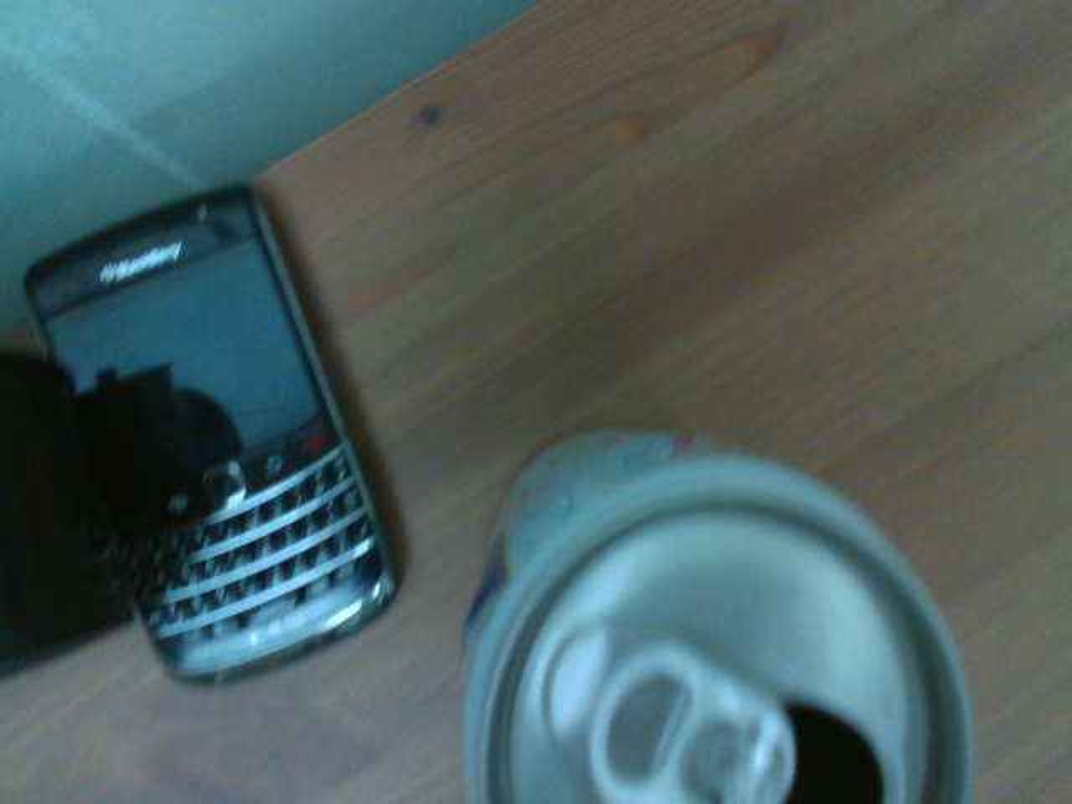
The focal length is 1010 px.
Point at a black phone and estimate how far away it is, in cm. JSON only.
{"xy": [228, 476], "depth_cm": 23.9}
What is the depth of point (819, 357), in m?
0.254
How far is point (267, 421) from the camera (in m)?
0.240
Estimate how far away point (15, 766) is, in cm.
24.4
